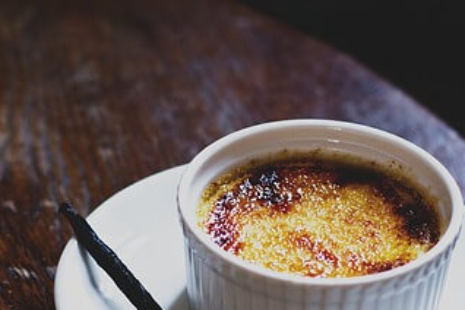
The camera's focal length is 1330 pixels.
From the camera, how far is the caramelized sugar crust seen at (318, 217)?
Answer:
17.7 in
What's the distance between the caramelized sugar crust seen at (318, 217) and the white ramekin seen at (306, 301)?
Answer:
2.3 in
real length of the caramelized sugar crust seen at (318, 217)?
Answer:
3.2 in
